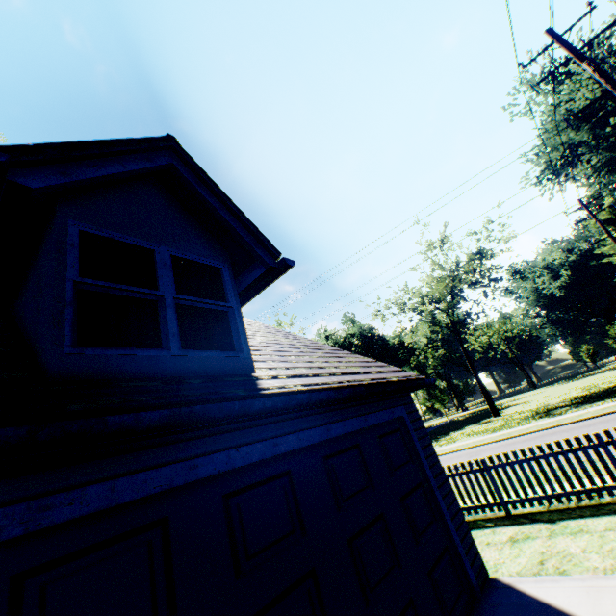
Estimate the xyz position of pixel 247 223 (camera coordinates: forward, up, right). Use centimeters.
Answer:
(447, 122, -87)

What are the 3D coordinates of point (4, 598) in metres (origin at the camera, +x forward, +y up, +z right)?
(1.68, -1.58, -1.66)

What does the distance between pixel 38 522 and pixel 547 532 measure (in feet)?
27.1

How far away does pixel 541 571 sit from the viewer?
4.98m

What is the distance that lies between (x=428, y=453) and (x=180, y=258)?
5591 mm

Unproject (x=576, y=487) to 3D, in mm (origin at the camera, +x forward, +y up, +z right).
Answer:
(6922, -4034, 6024)

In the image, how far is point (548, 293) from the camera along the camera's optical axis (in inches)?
2589

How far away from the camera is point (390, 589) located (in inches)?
144

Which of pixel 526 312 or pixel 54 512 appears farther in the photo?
pixel 526 312

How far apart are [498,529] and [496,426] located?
21358mm

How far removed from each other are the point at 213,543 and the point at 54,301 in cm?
247

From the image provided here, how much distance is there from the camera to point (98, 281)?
309 centimetres

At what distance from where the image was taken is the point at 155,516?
235 cm

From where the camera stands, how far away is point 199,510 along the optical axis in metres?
2.59

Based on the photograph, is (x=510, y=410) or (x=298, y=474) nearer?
(x=298, y=474)

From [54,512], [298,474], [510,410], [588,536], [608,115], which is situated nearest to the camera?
[54,512]

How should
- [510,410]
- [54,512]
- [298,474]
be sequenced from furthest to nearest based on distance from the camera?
[510,410]
[298,474]
[54,512]

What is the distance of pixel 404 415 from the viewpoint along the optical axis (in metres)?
5.96

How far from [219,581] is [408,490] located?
346 cm

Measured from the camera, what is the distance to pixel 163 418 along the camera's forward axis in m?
2.27

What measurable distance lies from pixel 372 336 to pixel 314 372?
193 feet

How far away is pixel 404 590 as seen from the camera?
12.5 ft

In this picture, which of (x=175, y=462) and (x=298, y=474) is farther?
(x=298, y=474)
